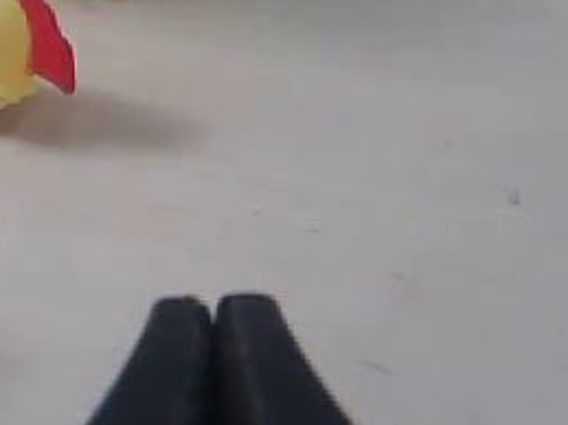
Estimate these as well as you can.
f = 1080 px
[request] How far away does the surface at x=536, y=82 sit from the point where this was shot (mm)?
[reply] 483 mm
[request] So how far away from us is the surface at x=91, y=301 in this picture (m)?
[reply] 0.360 m
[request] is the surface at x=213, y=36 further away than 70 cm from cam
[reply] nope
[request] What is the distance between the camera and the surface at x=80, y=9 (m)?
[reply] 0.491 m
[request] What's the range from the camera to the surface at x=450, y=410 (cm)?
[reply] 34.3 cm
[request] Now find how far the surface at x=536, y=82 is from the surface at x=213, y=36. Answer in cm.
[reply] 14.5 cm
